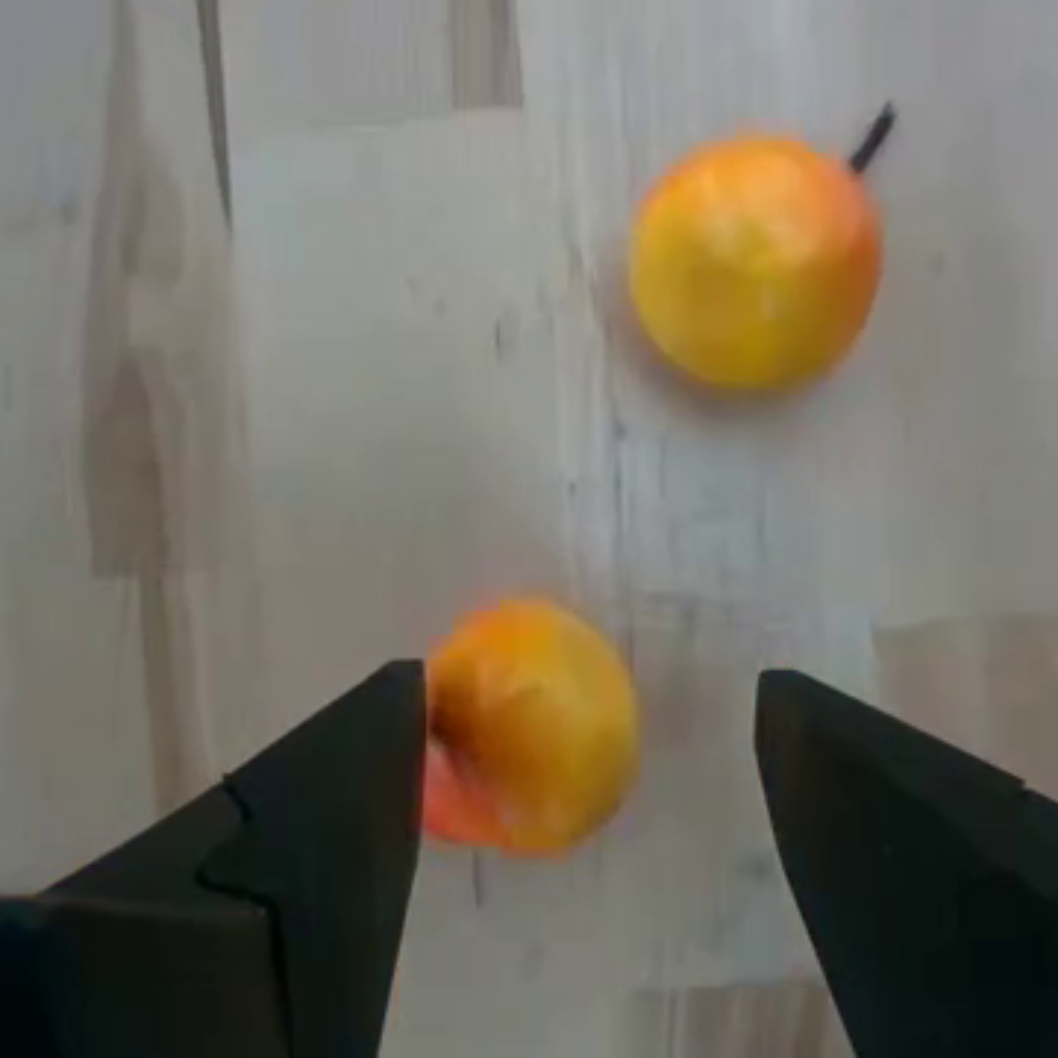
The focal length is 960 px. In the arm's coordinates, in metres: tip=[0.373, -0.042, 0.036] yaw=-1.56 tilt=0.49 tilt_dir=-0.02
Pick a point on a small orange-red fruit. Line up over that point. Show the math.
Small orange-red fruit: pixel (530, 724)
Where the gripper would land: (594, 703)
Offset right in the picture ≈ -0.008 m
Offset up in the picture ≈ -0.003 m
Picture right, in the arm's axes = (cos(yaw), sin(yaw)) = (cos(-1.56), sin(-1.56)) = (0.011, -1.000)
Picture up, in the arm's axes = (-sin(yaw), cos(yaw)) = (1.000, 0.011)
Move = offset right × picture right + offset up × picture up = -0.008 × (0.011, -1.000) + (-0.003) × (1.000, 0.011) = (-0.003, 0.008) m
Target = tip + move = (0.373, -0.042) + (-0.003, 0.008) = (0.370, -0.034) m
Distance to move = √((-0.003)² + 0.008²) = 0.009 m
Lined up before moving (within 0.02 m)? 0.009 < 0.02, so yes
